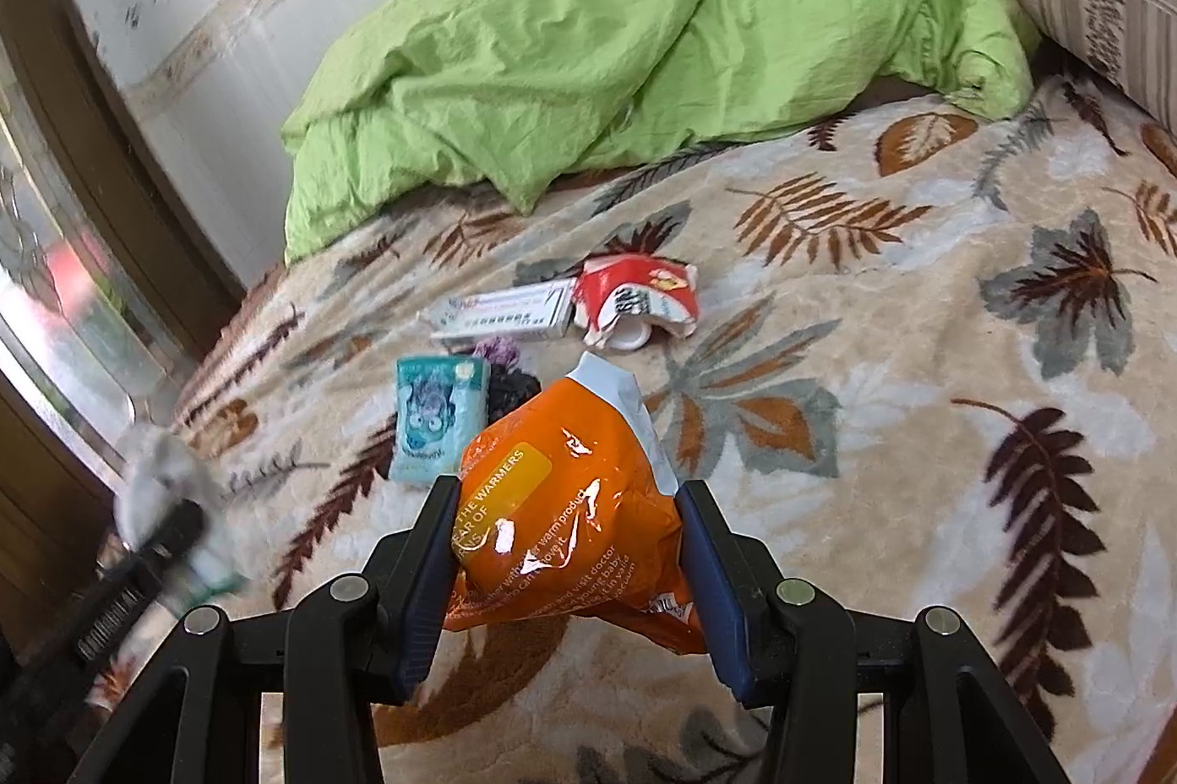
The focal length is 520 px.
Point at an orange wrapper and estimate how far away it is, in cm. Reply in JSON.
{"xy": [565, 526], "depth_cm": 10.6}
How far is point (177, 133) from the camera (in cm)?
87.4
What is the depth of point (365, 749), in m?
0.047
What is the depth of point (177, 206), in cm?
88.1
